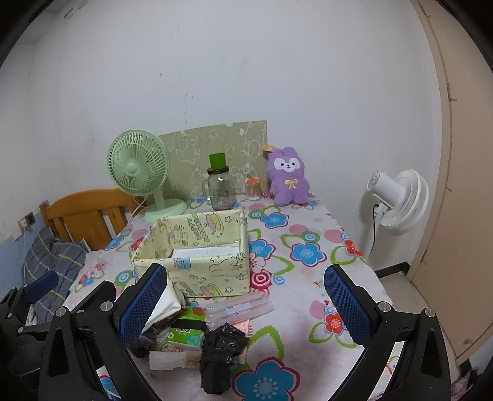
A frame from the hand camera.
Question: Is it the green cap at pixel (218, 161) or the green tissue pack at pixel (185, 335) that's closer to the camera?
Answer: The green tissue pack

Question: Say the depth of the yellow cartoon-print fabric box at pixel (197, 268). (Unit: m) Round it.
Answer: 0.27 metres

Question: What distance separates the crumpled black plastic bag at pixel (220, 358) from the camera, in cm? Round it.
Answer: 17 centimetres

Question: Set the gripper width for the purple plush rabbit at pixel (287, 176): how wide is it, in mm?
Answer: 124 millimetres

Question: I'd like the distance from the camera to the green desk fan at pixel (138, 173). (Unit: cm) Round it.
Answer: 49 centimetres

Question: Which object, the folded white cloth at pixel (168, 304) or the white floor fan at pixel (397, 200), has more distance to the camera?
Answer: The white floor fan

